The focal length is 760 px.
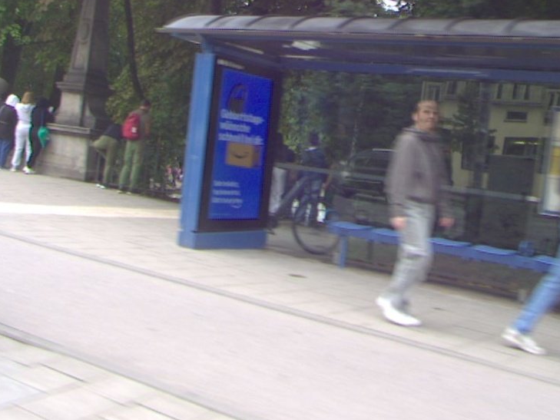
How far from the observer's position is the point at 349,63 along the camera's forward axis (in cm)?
882

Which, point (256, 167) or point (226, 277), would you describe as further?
point (256, 167)

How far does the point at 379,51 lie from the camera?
366 inches

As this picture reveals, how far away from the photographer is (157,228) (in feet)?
32.3

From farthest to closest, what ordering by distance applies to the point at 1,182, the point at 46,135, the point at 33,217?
1. the point at 46,135
2. the point at 1,182
3. the point at 33,217

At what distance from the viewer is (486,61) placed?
25.6ft

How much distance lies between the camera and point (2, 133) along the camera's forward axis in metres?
16.3

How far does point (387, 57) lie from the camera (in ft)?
27.9

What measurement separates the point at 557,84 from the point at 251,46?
353cm

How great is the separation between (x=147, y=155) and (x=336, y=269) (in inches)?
285

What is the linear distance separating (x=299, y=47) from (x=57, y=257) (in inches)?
155

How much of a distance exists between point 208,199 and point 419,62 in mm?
2797

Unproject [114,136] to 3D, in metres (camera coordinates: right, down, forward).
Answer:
(-3.12, -1.37, 14.71)

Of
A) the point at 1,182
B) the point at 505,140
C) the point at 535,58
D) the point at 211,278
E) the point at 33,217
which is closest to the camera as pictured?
the point at 211,278

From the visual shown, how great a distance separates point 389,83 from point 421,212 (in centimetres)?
409

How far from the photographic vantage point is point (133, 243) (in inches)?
323

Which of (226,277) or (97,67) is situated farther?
(97,67)

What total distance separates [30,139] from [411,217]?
1264cm

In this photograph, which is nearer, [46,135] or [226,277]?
[226,277]

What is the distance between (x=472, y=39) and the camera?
6.40 metres

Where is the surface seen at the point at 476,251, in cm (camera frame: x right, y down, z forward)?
(200, 41, 762)

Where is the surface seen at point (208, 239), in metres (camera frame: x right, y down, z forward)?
(-0.79, 0.31, 8.64)

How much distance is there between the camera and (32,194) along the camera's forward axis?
41.3ft
